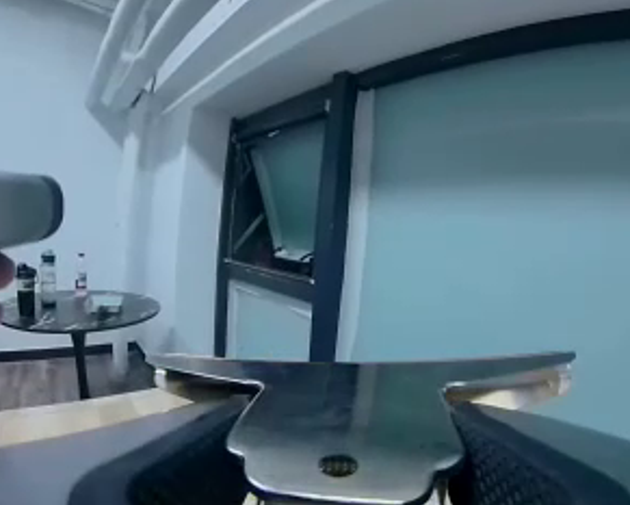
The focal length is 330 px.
Which one's further back, the surface at column 250, row 217 or the surface at column 490, row 7?
The surface at column 250, row 217.
Which one's further back, the surface at column 276, row 241 or the surface at column 529, row 217?
The surface at column 276, row 241.
Which one's further back, the surface at column 395, row 395 or the surface at column 100, row 339?
The surface at column 100, row 339.
Depth estimate for the surface at column 343, row 317, please. Measure in cm. No need to be exact. Spell it out.
One hundred thirty centimetres.
Calculate the distance from the surface at column 343, row 317 to the surface at column 250, row 217. Measure in cm. No need to be exact. Spell it out.
One hundred one centimetres.
